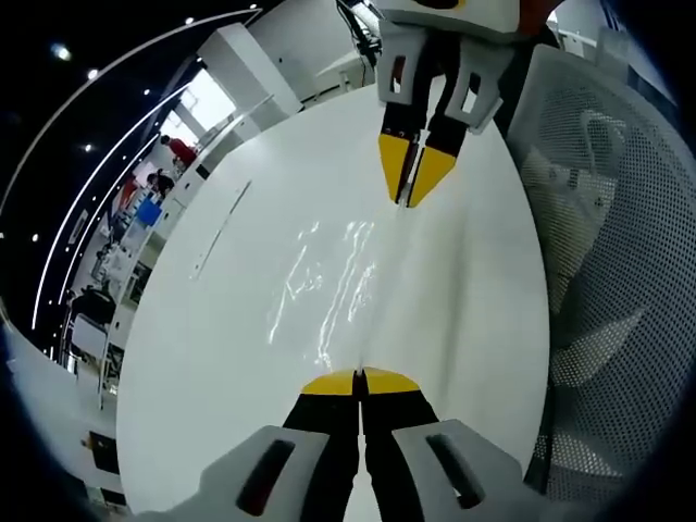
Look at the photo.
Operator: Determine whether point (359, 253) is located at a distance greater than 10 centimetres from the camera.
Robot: Yes.
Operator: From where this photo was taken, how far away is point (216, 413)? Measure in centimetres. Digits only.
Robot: 22.1
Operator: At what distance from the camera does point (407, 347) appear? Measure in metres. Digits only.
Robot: 0.182
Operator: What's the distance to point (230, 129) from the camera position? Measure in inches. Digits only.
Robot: 96.7
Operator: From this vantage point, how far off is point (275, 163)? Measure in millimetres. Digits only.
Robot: 539
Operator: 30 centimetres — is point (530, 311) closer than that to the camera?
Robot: Yes.
